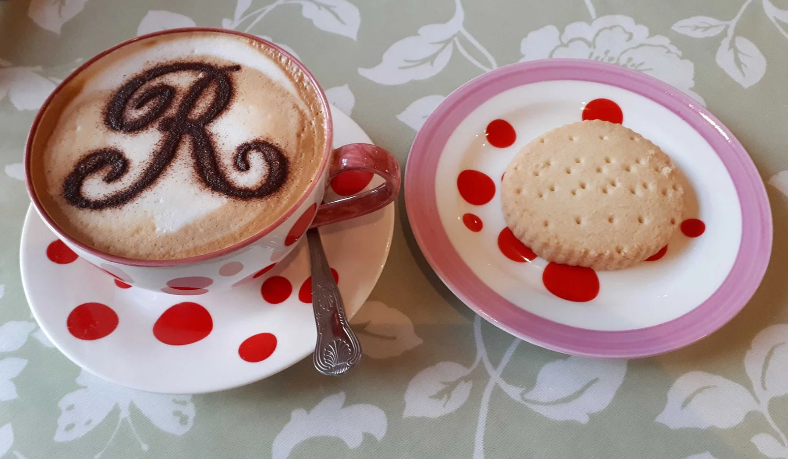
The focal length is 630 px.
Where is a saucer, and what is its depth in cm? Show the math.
Location: (200, 320)
Edge pixels: (46, 332), (380, 272)
Apparent size = √((380 - 46)² + (332 - 272)²) = 339 px
Physical size ≈ 13.4 cm
Distance from the camera = focal length × physical size / apparent size = 630 × 13.4 / 339 = 24.9 cm
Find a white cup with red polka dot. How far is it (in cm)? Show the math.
Location: (248, 248)
Edge pixels: (49, 248), (400, 179)
Apparent size = √((400 - 49)² + (248 - 179)²) = 358 px
Physical size ≈ 12.9 cm
Distance from the camera = focal length × physical size / apparent size = 630 × 12.9 / 358 = 22.7 cm
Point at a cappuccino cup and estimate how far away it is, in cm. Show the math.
Location: (191, 160)
Edge pixels: (24, 163), (393, 160)
Apparent size = √((393 - 24)² + (163 - 160)²) = 369 px
Physical size ≈ 13.8 cm
Distance from the camera = focal length × physical size / apparent size = 630 × 13.8 / 369 = 23.6 cm
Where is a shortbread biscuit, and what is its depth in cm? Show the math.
Location: (593, 196)
Edge pixels: (503, 190), (682, 202)
Apparent size = √((682 - 503)² + (202 - 190)²) = 179 px
Physical size ≈ 8.1 cm
Distance from the camera = focal length × physical size / apparent size = 630 × 8.1 / 179 = 28.5 cm
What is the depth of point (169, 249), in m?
0.22
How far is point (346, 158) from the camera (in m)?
0.23
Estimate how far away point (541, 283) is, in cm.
27.3
